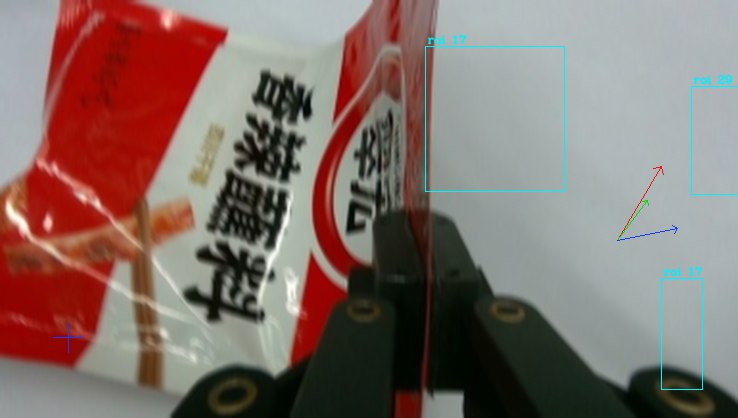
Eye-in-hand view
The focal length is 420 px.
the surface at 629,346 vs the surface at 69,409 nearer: The surface at 69,409.
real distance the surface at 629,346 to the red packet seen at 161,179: 17.8 centimeters.
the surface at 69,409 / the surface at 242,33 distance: 16.1 centimeters.
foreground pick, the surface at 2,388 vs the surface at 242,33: The surface at 2,388.
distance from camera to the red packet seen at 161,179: 14.8 centimeters.
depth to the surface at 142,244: 13.8 centimeters.
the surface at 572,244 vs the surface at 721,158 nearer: The surface at 572,244.
